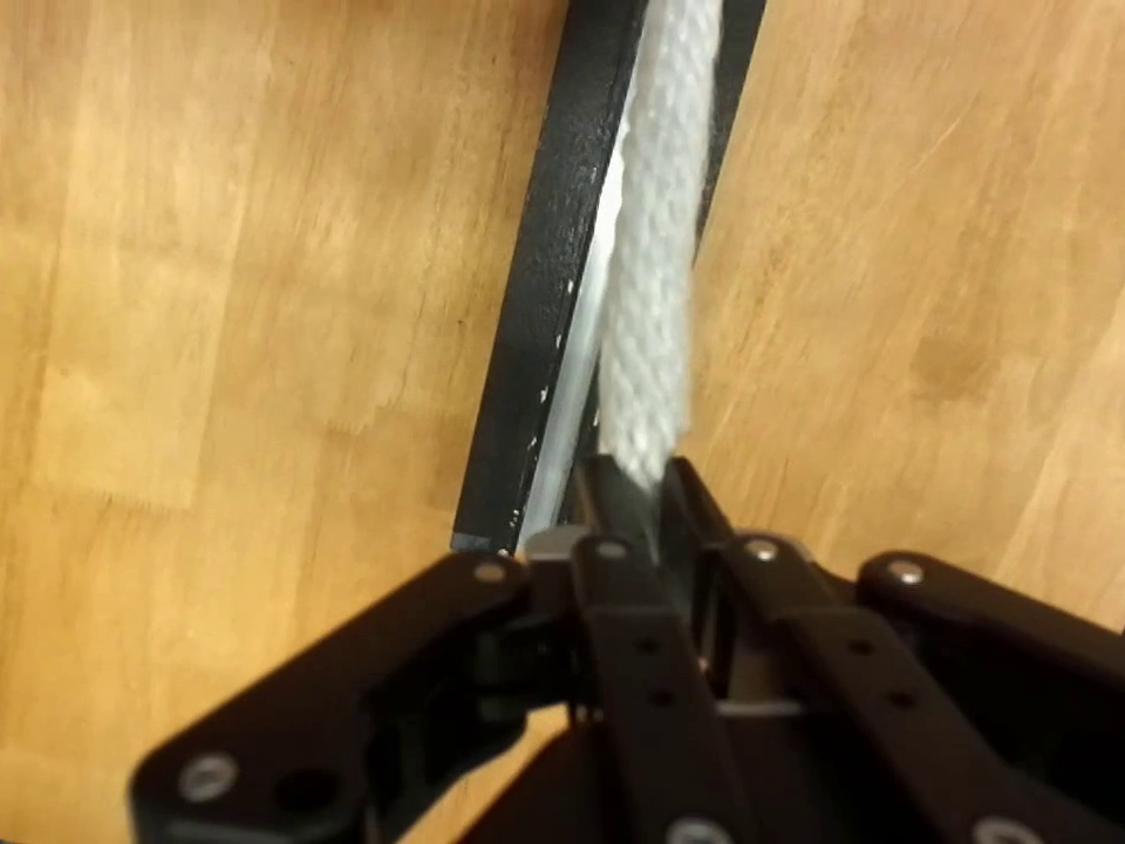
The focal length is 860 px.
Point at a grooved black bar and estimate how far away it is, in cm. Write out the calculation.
Position in the image: (499, 499)
Edge pixels: (511, 266), (577, 281)
Size in pixels = √((577 - 511)² + (281 - 266)²) = 68 px
Actual size ≈ 2.6 cm
Depth = focal length · actual size / size in pixels = 860 · 2.6 / 68 = 32.9 cm
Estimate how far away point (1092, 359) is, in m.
0.385
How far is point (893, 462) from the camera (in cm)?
39.9
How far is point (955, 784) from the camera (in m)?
0.074
